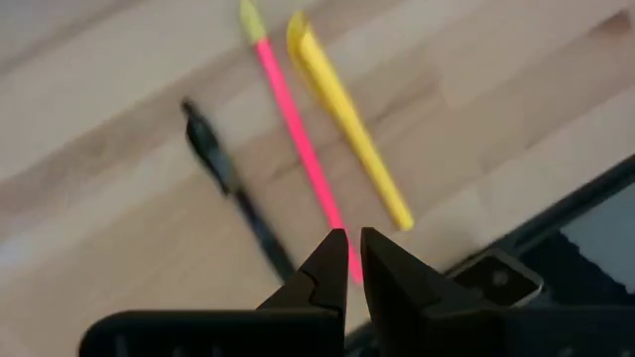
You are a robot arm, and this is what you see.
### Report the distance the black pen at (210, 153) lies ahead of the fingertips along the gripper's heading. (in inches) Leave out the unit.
3.1

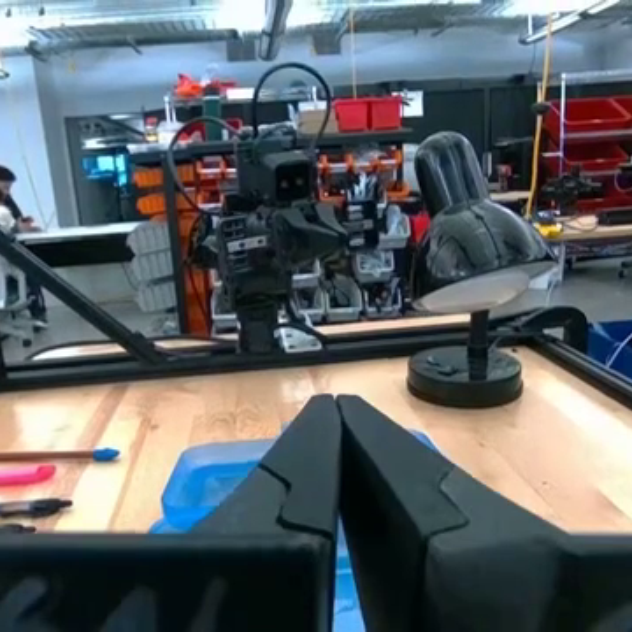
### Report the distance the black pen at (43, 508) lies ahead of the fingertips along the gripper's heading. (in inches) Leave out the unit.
11.0

